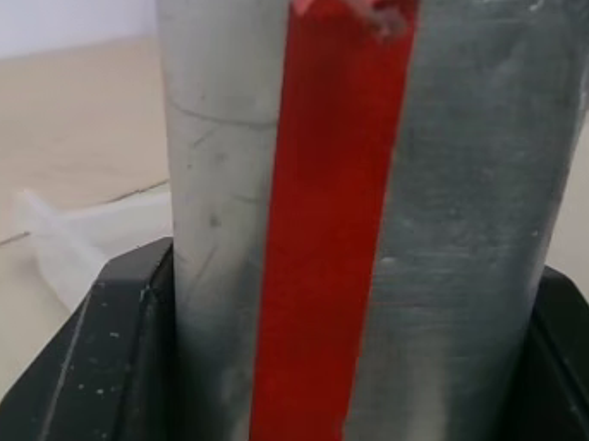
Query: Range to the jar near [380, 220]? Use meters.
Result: The depth is 0.060 m.
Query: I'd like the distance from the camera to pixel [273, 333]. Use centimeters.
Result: 6.3 cm, roughly.
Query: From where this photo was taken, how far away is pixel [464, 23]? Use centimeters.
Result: Maybe 5.7 cm.
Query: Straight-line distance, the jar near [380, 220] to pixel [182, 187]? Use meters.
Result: Roughly 0.020 m.
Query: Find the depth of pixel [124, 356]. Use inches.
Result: 2.6 in from the camera.
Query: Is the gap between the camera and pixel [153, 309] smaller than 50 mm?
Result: no
